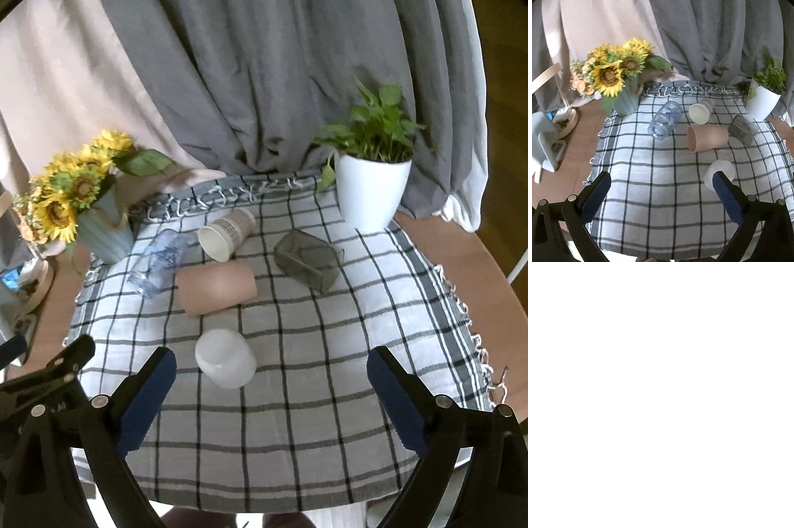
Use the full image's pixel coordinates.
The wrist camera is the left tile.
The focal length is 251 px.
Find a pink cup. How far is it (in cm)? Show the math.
Location: (216, 287)
Edges: (177, 294), (254, 278)
Size in the image = sqrt((254 - 177)**2 + (294 - 278)**2) = 79 px
Real size ~ 11.1 cm
Distance from the camera = focal length * real size / size in the image = 251 * 11.1 / 79 = 35.3 cm
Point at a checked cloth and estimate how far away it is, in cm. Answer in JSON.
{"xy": [308, 406], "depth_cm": 27.7}
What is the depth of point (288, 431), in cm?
26.0
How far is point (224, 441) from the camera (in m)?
0.257
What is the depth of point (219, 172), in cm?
57.6
